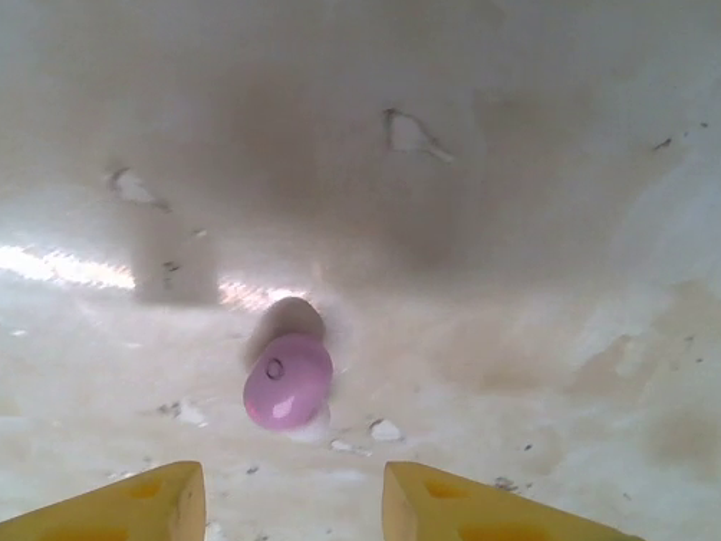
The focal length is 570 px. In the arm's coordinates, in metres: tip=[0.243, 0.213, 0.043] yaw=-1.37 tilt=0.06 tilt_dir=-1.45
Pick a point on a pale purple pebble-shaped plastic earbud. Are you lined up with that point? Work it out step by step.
Pale purple pebble-shaped plastic earbud: at (290, 380)
Where the gripper would land: (288, 404)
Error right in the image ≈ 0.001 m
Error up in the image ≈ 0.005 m
Image right, in the arm's axes = (cos(yaw), sin(yaw)) = (cos(-1.37), sin(-1.37)) = (0.199, -0.980)
Image up, in the arm's axes = (-sin(yaw), cos(yaw)) = (0.980, 0.199)
Move = error right × image right + error up × image up = 0.001 × (0.199, -0.980) + 0.005 × (0.980, 0.199) = (0.005, 0.000) m
Target = tip + move = (0.243, 0.213) + (0.005, 0.000) = (0.248, 0.213) m
Length of the move = √(0.005² + 0.000²) = 0.005 m
Lined up (within 0.02 m)? 0.005 < 0.02, so yes
